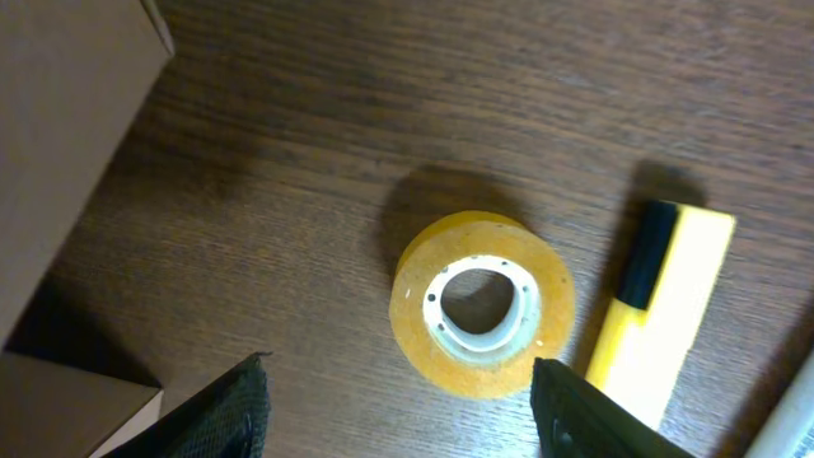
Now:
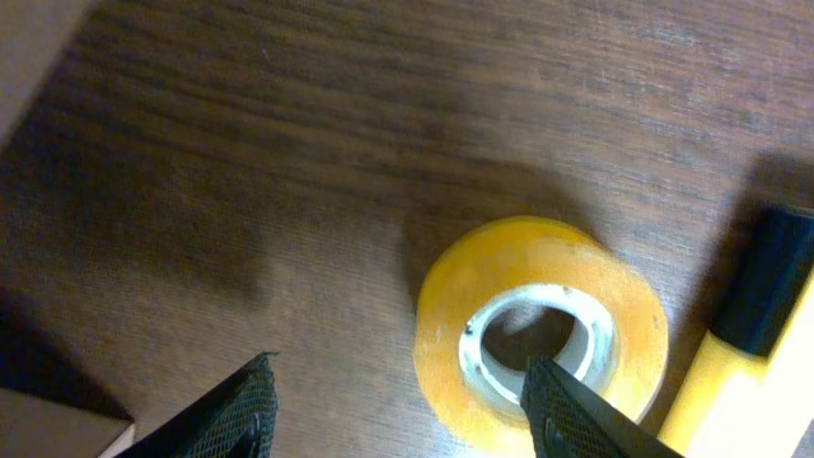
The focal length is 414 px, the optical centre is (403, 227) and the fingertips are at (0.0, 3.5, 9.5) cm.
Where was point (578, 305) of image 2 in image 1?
[510, 273]
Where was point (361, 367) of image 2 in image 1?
[350, 334]
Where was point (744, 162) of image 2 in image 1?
[627, 169]
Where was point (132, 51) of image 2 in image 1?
[178, 91]
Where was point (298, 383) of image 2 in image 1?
[298, 346]
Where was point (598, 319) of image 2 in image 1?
[527, 283]
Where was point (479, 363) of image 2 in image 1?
[441, 322]
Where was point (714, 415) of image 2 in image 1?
[617, 356]
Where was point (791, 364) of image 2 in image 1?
[662, 314]
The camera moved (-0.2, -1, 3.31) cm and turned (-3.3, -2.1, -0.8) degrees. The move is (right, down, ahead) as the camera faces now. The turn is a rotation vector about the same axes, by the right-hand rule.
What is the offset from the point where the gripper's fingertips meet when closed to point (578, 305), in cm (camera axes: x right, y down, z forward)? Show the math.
In image 1: (510, 273)
Lens distortion: small
Corrected for the turn = (510, 273) rotated by (3.3, 2.1, 0.8) degrees = (525, 251)
Shift in y = 251 − 305 = -54 px
Pixels from centre = 251 − 227 = 24 px
Depth = (focal length × move down − pixels from centre × move ahead) / shift = (414 × (-1) − 24 × 3.31) / (-54) = (-414 − 79.44) / (-54) = -493.44 / (-54) = 9.1 cm
Right of the camera = (x − centre x) × depth / focal length = (578 − 403) × 9.1 / 414 = 3.8 cm
Down from the camera = (y − centre y) × depth / focal length = (305 − 227) × 9.1 / 414 = 1.7 cm
From the fingertips = (right, down, depth) − fingertips = (3.8, 1.7, 9.1) − (0.0, 3.5, 9.5) = (3.8, -1.8, -0.4) cm
If I closed now, would that point be between the fingertips? maybe
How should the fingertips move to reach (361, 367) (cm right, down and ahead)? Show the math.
In image 1: (350, 334)
Lens distortion: small
Corrected for the turn = (350, 334) rotated by (3.3, 2.1, 0.8) degrees = (365, 308)
Shift in y = 308 − 367 = -59 px
Pixels from centre = 308 − 227 = 81 px
Depth = (focal length × move down − pixels from centre × move ahead) / shift = (414 × (-1) − 81 × 3.31) / (-59) = (-414 − 268.11) / (-59) = -682.11 / (-59) = 11.6 cm
Right of the camera = (x − centre x) × depth / focal length = (361 − 403) × 11.6 / 414 = -1.2 cm
Down from the camera = (y − centre y) × depth / focal length = (367 − 227) × 11.6 / 414 = 3.9 cm
From the fingertips = (right, down, depth) − fingertips = (-1.2, 3.9, 11.6) − (0.0, 3.5, 9.5) = (-1.2, 0.4, 2.1) cm
If I closed now, would that point be between the fingertips? no
